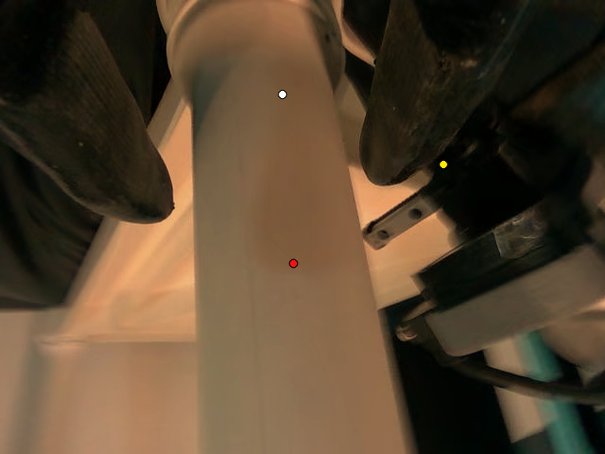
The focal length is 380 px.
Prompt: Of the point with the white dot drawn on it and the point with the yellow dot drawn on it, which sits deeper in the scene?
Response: the point with the yellow dot drawn on it

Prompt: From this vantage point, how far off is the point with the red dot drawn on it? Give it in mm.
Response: 80 millimeters

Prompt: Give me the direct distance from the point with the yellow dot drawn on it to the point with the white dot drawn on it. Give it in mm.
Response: 64 millimeters

